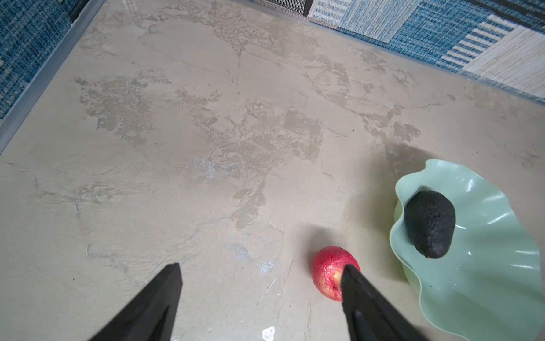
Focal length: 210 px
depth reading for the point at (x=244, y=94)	35.1 cm.
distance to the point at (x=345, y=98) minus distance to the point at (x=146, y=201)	14.1 cm.
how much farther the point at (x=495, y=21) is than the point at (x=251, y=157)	12.5 cm.
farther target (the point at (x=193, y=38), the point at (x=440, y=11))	The point at (x=440, y=11).
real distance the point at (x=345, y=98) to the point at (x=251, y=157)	22.5 cm.
